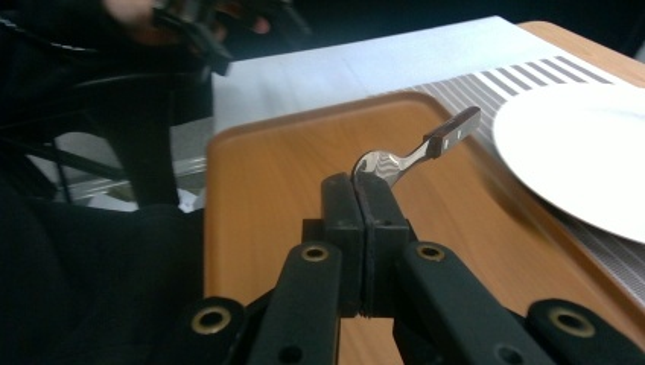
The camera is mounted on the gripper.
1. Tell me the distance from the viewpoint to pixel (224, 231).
284 mm, roughly.
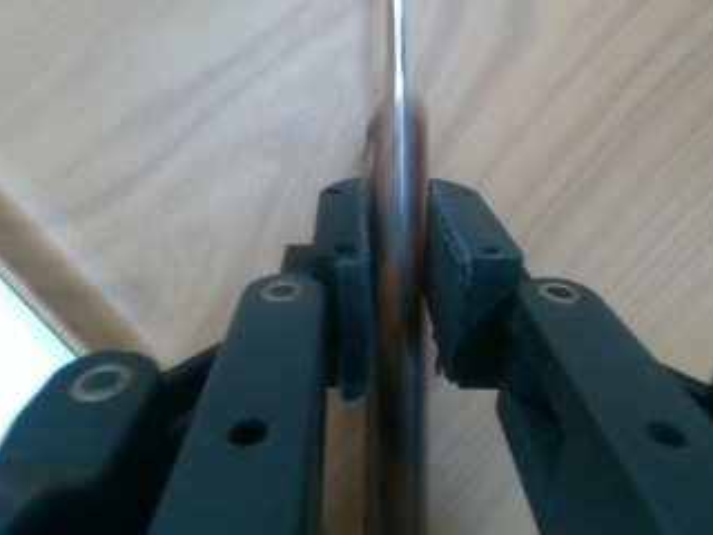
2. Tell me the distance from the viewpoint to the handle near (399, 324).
99 mm, roughly.
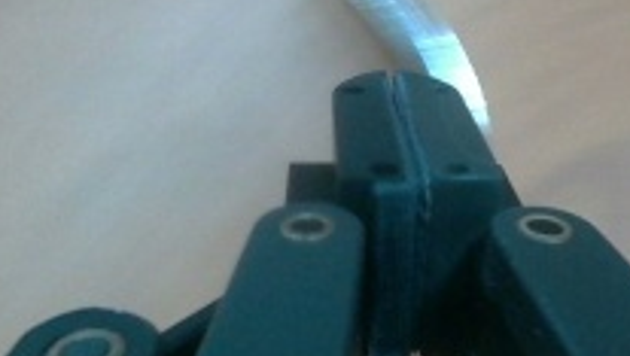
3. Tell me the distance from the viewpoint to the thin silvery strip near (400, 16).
127 mm, roughly.
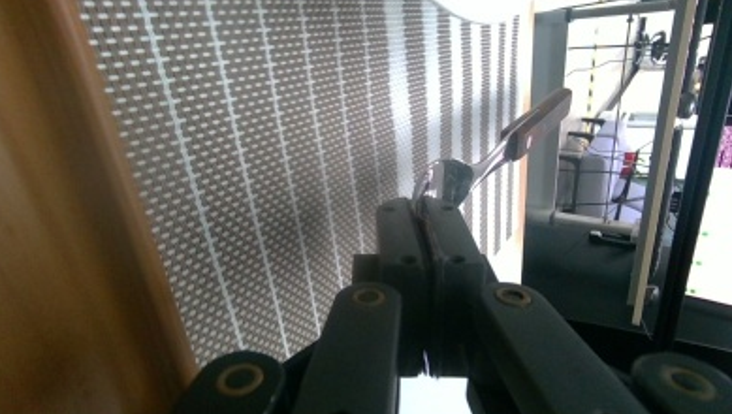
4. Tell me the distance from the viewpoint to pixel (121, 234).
62 mm, roughly.
